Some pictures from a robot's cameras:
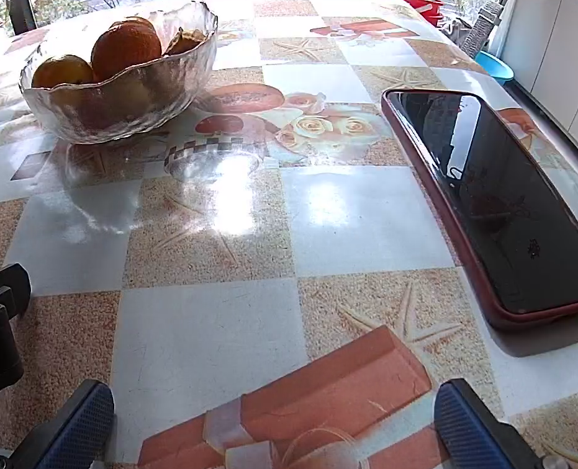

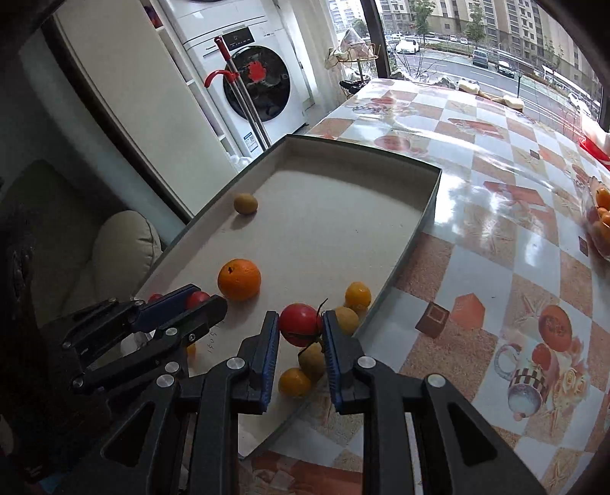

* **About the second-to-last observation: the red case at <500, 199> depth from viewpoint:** 6.3 inches
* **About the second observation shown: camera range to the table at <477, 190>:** 7.8 inches
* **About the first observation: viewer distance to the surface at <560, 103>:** 48.4 inches
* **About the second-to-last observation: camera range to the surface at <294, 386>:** 4.4 inches
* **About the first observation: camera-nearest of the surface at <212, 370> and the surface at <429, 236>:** the surface at <212, 370>
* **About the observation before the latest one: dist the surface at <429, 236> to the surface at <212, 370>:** 4.1 inches
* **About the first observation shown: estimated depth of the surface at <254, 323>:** 5.0 inches
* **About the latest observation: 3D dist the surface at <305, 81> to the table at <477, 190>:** 73.7 inches
